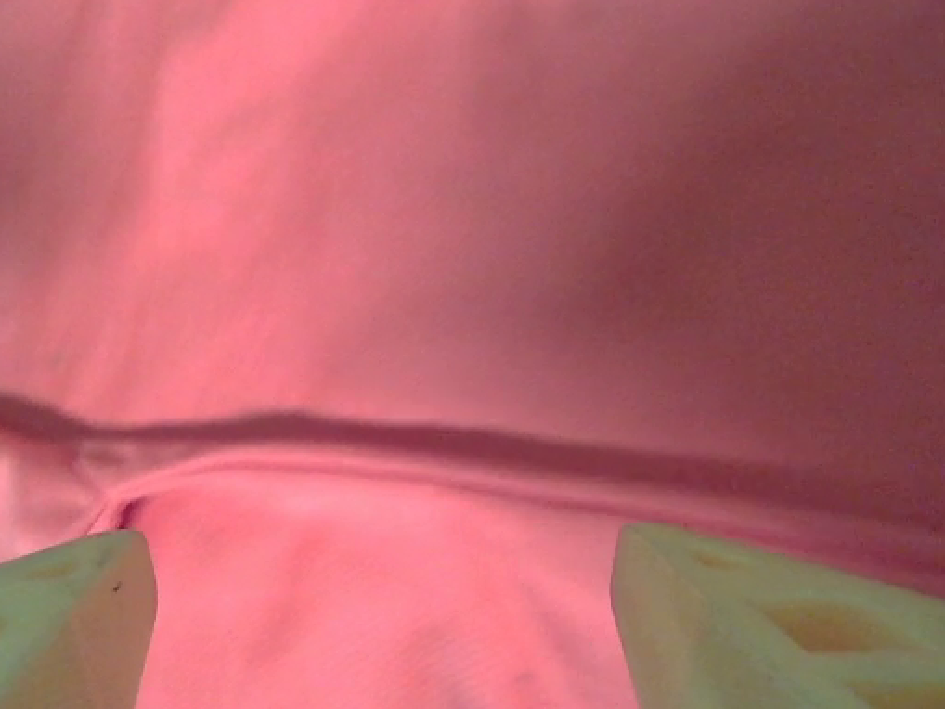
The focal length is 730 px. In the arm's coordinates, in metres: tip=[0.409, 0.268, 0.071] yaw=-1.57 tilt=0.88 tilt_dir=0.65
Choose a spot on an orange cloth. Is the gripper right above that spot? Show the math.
Orange cloth: pixel (392, 219)
Going straight down, the gripper lands at: (553, 522)
Error right in the image ≈ -0.033 m
Error up in the image ≈ 0.066 m
Image right, in the arm's axes = (cos(yaw), sin(yaw)) = (cos(-1.57), sin(-1.57)) = (0.001, -1.000)
Image up, in the arm's axes = (-sin(yaw), cos(yaw)) = (1.000, 0.001)
Move = error right × image right + error up × image up = -0.033 × (0.001, -1.000) + 0.066 × (1.000, 0.001) = (0.066, 0.033) m
Goal = tip + move = (0.409, 0.268) + (0.066, 0.033) = (0.475, 0.301) m
Distance to move = √(0.066² + 0.033²) = 0.074 m
Lined up (within 0.02 m)? 0.074 ≥ 0.02, so no
